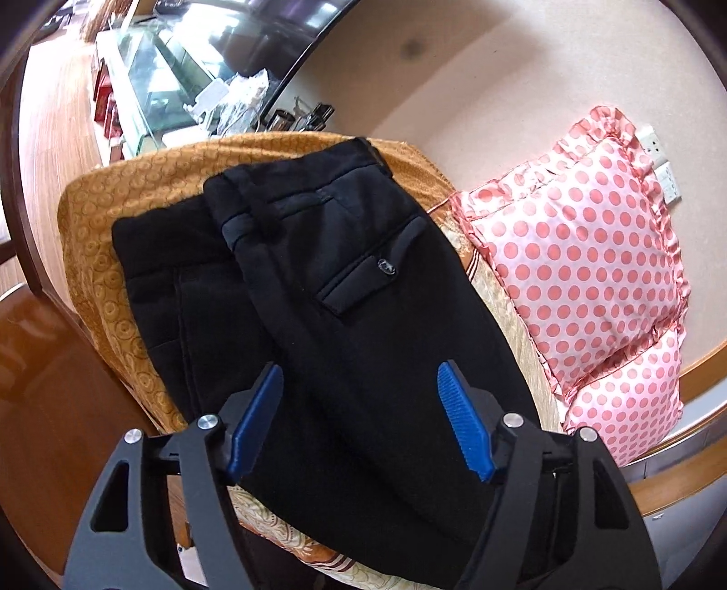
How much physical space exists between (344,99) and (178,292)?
0.693m

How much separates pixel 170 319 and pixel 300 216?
0.096m

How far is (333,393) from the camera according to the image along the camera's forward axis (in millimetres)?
136

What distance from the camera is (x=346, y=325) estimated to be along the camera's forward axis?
0.158 m

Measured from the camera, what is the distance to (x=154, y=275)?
10.3cm

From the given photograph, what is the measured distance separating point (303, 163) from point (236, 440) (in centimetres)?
18.8

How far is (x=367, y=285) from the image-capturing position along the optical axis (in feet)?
0.587

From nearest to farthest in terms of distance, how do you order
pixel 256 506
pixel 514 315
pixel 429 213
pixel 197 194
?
pixel 256 506
pixel 197 194
pixel 429 213
pixel 514 315

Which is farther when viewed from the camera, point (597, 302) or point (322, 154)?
point (597, 302)

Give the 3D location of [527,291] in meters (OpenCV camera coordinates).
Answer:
(0.302, -0.009, 0.453)

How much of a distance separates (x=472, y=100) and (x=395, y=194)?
0.466 meters

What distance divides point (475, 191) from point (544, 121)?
0.238 metres

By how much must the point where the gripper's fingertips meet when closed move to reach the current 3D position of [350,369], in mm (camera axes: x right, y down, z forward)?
(-7, 5, 18)

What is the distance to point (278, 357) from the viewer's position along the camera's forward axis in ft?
0.434

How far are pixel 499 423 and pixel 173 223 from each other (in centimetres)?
16.6

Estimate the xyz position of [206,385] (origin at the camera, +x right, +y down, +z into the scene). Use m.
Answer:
(-0.068, 0.039, 0.103)

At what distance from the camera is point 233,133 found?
1.682 feet

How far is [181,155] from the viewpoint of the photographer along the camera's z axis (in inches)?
5.94

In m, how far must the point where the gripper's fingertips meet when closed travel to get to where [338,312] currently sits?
0.039

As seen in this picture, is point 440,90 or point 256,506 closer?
point 256,506

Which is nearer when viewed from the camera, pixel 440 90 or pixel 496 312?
pixel 496 312

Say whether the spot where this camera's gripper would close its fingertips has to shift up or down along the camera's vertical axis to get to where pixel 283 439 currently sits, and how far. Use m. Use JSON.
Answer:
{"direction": "down", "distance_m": 0.034}

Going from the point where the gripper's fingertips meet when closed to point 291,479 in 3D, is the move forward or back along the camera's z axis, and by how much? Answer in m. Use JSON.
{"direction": "back", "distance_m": 0.020}

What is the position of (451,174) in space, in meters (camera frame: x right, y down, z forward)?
(0.200, -0.276, 0.567)

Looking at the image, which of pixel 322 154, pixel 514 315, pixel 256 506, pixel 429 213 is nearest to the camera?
pixel 256 506

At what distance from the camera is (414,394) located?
173 mm

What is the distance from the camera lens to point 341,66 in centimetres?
53.4
